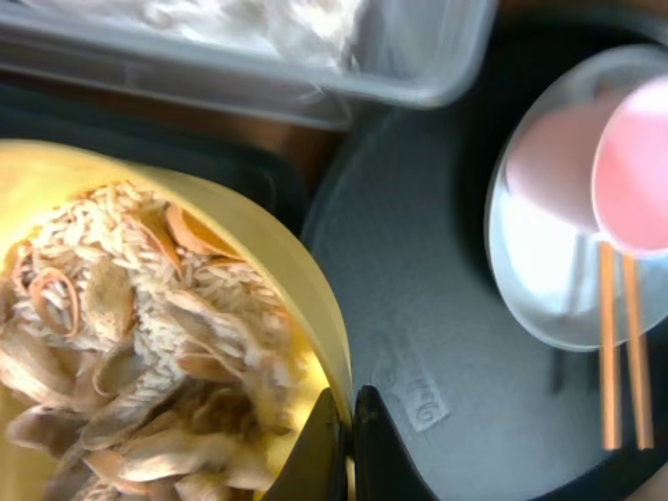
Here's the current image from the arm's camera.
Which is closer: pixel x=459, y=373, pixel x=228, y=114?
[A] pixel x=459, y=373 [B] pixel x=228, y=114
[B] pixel x=228, y=114
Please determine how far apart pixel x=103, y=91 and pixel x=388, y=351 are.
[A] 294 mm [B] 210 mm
[B] 210 mm
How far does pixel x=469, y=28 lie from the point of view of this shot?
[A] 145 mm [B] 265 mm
[A] 145 mm
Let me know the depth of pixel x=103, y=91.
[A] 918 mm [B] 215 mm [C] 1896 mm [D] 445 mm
[B] 215 mm
